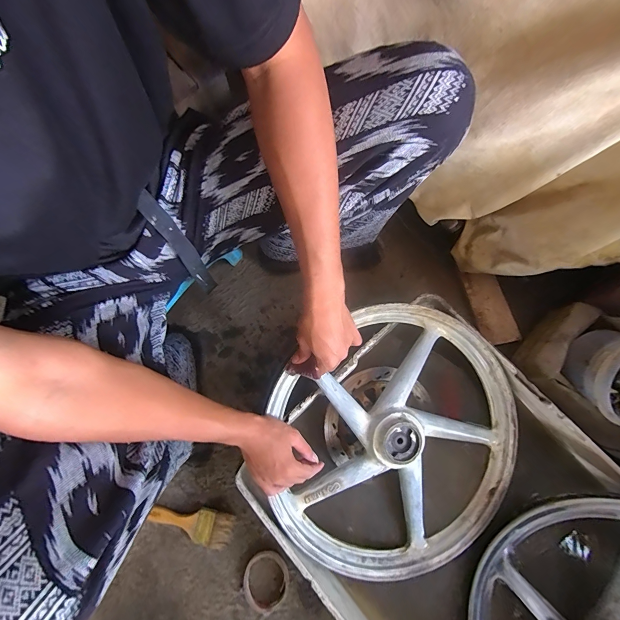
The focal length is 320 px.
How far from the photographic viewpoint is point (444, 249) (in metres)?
0.690

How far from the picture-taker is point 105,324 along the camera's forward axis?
38.7 cm

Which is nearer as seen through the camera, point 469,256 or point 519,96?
point 519,96

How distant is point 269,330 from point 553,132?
56.7 cm

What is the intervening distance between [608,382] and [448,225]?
362 millimetres

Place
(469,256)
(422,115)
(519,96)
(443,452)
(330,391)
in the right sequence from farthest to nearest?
(469,256) > (443,452) > (330,391) > (519,96) > (422,115)

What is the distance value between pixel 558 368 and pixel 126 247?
732mm

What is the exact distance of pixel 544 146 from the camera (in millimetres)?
425

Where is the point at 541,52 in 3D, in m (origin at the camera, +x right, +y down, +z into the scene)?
(0.254, -0.282, 0.346)

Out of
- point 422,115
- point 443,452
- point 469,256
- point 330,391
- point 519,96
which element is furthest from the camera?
point 469,256

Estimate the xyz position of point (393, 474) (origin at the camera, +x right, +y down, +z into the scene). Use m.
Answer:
(0.158, 0.308, 0.600)

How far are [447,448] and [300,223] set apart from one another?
492mm

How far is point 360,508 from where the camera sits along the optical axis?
1.878ft

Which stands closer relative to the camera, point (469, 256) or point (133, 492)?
point (133, 492)

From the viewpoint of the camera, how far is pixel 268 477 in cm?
45.2

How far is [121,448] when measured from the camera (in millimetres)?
330

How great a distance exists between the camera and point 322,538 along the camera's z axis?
1.691 feet

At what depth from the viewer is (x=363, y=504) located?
0.576m

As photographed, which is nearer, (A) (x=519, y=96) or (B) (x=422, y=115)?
(B) (x=422, y=115)

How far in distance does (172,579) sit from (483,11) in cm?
97.1

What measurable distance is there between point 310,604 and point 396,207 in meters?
0.701

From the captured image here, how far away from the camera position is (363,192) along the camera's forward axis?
0.369m

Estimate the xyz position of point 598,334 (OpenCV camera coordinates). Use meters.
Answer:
(0.513, 0.043, 0.565)
